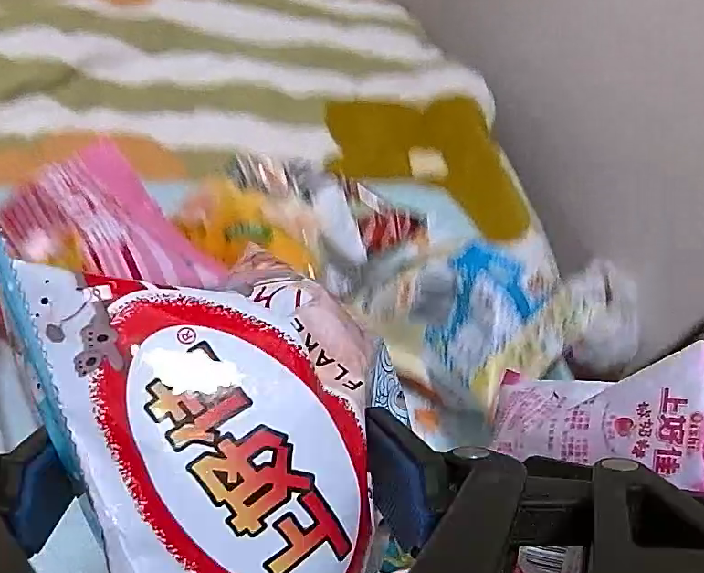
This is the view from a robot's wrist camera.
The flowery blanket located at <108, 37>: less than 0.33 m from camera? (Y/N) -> N
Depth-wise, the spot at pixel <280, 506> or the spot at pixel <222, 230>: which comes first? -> The spot at pixel <280, 506>
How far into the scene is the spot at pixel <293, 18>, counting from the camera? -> 0.960 m
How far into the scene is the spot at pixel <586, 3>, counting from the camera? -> 0.946 m
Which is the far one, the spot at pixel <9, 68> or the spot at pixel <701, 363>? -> The spot at pixel <9, 68>
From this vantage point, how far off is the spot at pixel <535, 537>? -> 0.097 m
